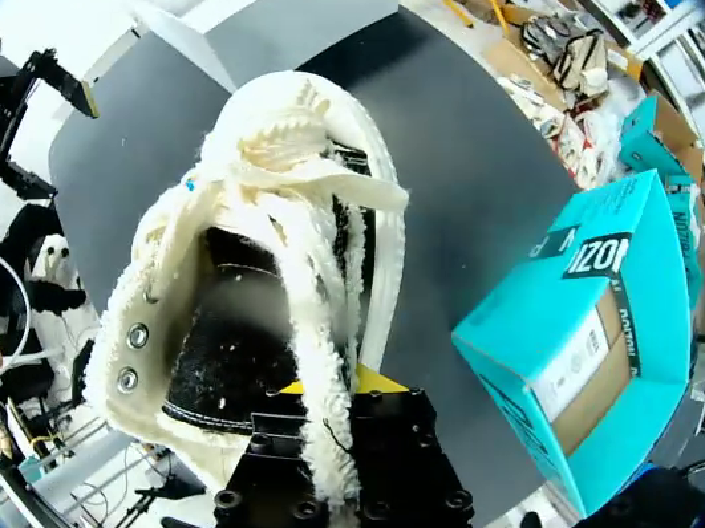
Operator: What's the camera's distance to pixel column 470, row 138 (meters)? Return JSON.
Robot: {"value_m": 0.305}
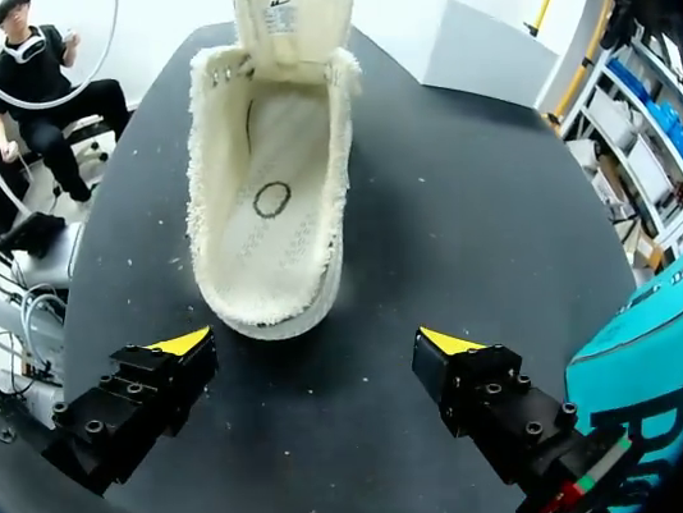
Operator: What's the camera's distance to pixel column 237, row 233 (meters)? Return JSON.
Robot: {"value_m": 0.155}
